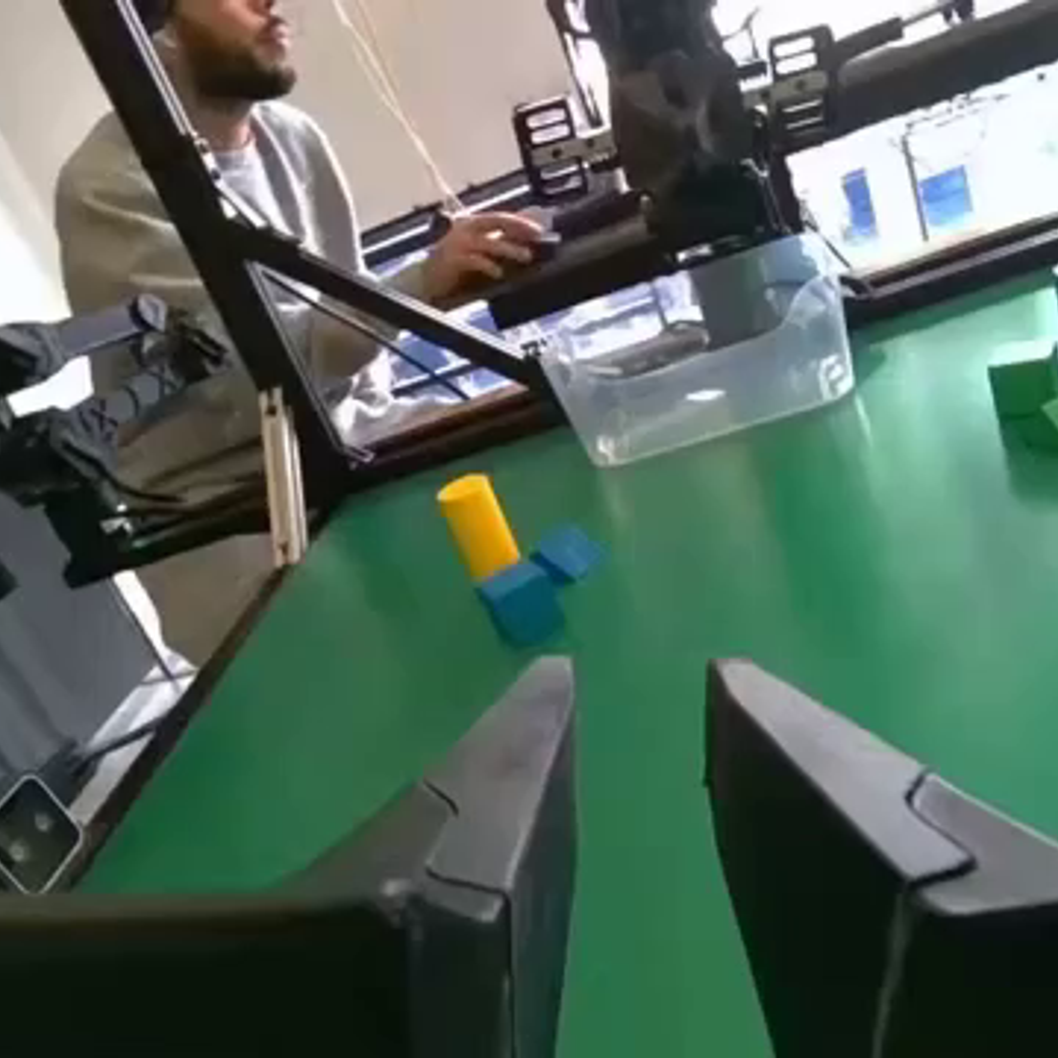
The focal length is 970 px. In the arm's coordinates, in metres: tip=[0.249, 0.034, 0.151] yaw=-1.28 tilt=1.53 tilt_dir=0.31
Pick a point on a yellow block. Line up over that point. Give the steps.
Yellow block: pixel (471, 509)
Where the gripper would land: below the picture
Error right in the picture ≈ -0.106 m
Error up in the picture ≈ 0.400 m
Picture right, in the arm's axes = (cos(yaw), sin(yaw)) = (cos(-1.28), sin(-1.28)) = (0.287, -0.958)
Picture up, in the arm's axes = (-sin(yaw), cos(yaw)) = (0.958, 0.287)
Move = error right * picture right + error up * picture up = -0.106 * (0.287, -0.958) + 0.400 * (0.958, 0.287) = (0.353, 0.216) m
Target = tip + move = (0.249, 0.034) + (0.353, 0.216) = (0.602, 0.250) m
Length of the move = sqrt(0.353^2 + 0.216^2) = 0.414 m
Lined up before moving (within 0.02 m)? 0.414 >= 0.02, so no
